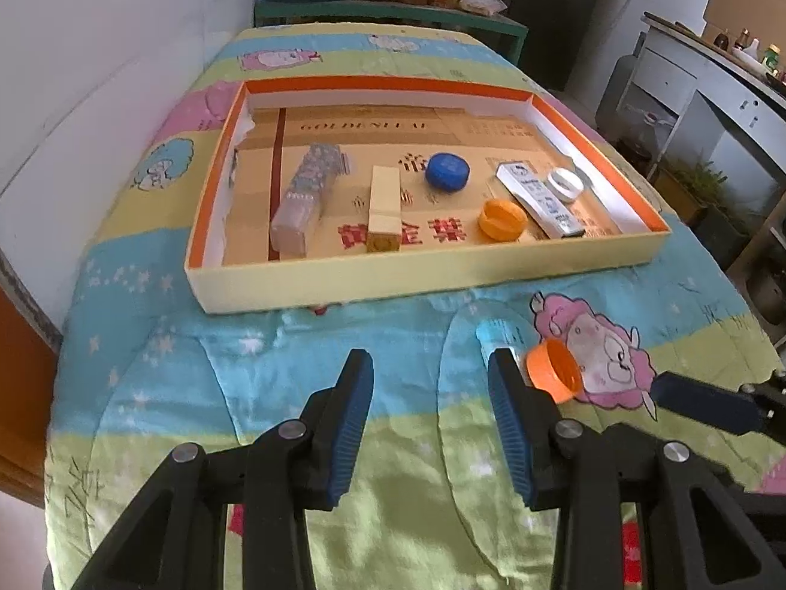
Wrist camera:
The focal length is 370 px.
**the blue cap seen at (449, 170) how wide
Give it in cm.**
roughly 2.9 centimeters

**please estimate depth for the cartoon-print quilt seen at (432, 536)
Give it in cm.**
roughly 11.0 centimeters

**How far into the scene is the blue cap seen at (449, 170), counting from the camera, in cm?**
roughly 24.3 centimeters

